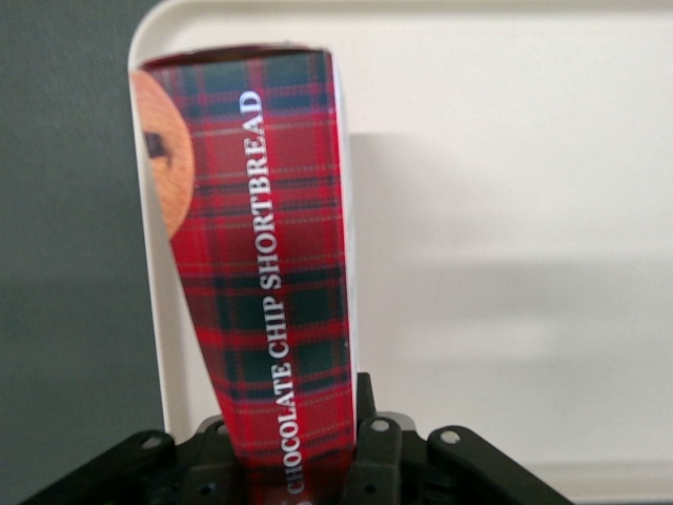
**From the tray at (506,211), how far is the plaid box at (263,274)?**
17.6 cm

**Can you tell me whether the plaid box at (263,274) or the tray at (506,211) is closer to the camera?**
the plaid box

**Camera distance of the surface at (44,297)?**
21.4 cm

**camera to the surface at (67,344) distance pls**
21.9 cm

**What's the distance between the surface at (228,66) and the surface at (650,144)?**
23.4 cm

**depth from camera for the surface at (159,305)**
21.8 cm

